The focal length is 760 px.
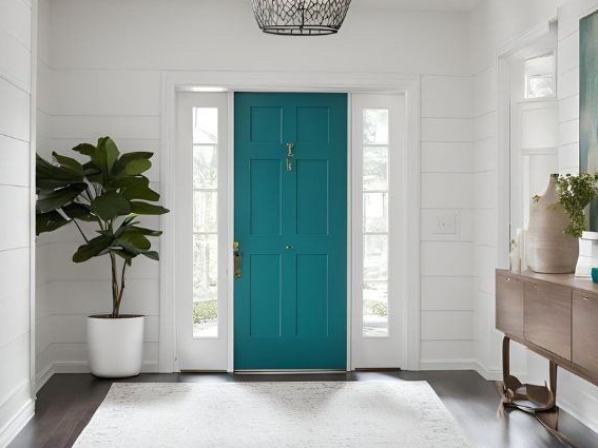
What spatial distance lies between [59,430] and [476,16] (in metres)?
3.82

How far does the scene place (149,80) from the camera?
538 cm

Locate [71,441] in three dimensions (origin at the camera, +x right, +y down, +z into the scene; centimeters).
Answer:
(-112, 107, 382)

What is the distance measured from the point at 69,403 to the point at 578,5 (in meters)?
3.62

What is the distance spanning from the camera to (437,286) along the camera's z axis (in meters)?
5.48

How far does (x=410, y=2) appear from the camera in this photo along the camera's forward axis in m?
5.27

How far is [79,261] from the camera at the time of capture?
5.00 meters

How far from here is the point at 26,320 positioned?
428cm

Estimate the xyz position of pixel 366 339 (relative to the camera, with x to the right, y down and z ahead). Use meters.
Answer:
(0.50, 0.85, 5.55)

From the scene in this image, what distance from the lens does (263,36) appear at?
213 inches

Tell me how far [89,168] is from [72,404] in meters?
1.49

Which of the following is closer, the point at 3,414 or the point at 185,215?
the point at 3,414

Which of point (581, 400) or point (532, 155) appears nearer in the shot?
point (581, 400)

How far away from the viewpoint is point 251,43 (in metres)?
5.40

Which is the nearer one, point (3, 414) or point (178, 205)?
point (3, 414)

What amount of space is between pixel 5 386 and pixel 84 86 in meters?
2.33

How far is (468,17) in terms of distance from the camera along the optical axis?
5.49m

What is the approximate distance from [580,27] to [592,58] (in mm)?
239

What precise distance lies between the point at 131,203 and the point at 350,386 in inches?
72.9

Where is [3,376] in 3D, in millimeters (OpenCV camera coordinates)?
(-1449, 752, 3826)

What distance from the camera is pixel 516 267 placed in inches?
157
